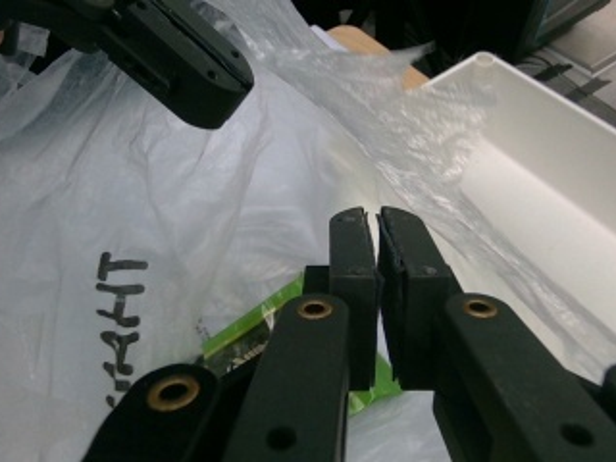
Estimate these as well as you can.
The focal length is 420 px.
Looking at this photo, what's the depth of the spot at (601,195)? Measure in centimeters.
33.9
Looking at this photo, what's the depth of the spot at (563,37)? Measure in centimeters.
161.5
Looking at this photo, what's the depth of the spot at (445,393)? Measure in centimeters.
7.3
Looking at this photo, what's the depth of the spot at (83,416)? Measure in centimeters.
31.3
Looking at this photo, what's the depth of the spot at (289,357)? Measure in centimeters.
6.1
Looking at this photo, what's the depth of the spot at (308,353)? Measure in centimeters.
6.2
